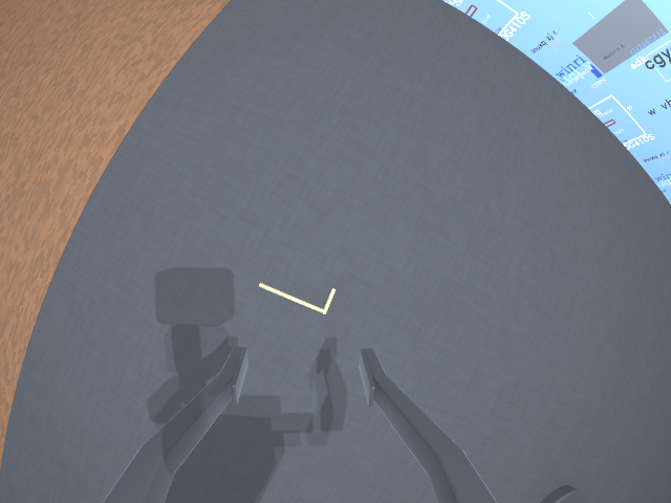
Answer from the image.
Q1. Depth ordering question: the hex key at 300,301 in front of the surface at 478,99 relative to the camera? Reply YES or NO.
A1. YES.

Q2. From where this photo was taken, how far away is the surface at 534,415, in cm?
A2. 28.6

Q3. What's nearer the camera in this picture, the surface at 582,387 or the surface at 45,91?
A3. surface at 582,387

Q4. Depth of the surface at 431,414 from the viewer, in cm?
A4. 26.7

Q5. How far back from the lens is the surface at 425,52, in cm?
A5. 30.0

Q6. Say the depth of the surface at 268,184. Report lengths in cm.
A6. 26.1

